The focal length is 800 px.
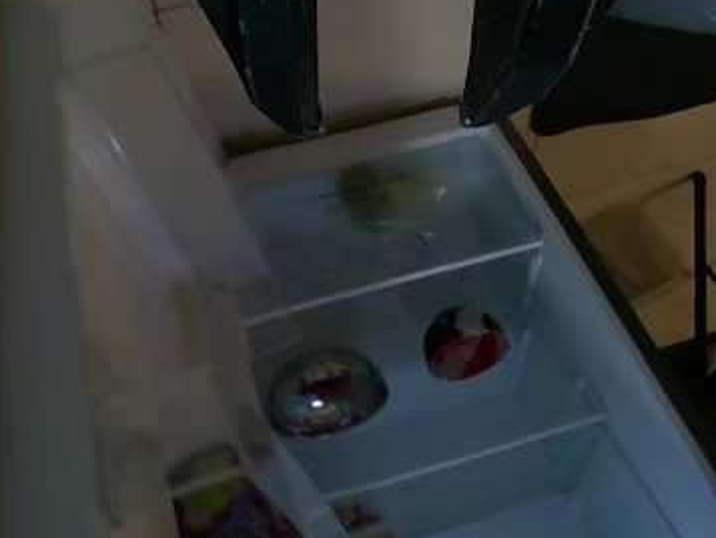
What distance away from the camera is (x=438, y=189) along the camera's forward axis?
110.0 cm

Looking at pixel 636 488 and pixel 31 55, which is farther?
pixel 636 488

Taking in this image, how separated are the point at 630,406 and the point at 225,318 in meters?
0.45

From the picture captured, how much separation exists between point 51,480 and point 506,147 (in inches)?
34.11

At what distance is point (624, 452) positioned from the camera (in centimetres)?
92.8

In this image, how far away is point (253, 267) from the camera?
820 mm

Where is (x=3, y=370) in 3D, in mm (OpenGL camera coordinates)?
(-148, -42, -327)

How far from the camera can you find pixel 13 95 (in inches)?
17.52

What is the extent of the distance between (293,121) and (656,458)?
85.1cm

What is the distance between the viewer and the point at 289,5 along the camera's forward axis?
0.265ft

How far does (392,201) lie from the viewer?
3.581 feet

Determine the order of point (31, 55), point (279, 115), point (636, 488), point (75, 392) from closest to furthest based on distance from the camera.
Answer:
1. point (279, 115)
2. point (75, 392)
3. point (31, 55)
4. point (636, 488)

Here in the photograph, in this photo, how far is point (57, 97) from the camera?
45.3 cm

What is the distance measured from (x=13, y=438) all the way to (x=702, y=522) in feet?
2.33

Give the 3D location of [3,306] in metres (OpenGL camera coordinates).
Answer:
(-0.157, -0.016, -0.346)

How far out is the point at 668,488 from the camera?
85.5 cm

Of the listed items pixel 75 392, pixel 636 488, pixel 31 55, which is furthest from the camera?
pixel 636 488

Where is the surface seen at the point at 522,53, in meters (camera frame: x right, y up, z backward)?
(0.019, 0.025, -0.090)

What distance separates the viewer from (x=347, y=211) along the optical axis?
1.09m

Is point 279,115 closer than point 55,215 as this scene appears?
Yes

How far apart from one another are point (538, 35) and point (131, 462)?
30.8 centimetres

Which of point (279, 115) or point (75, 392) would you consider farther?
point (75, 392)

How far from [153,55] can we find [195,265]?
0.887ft
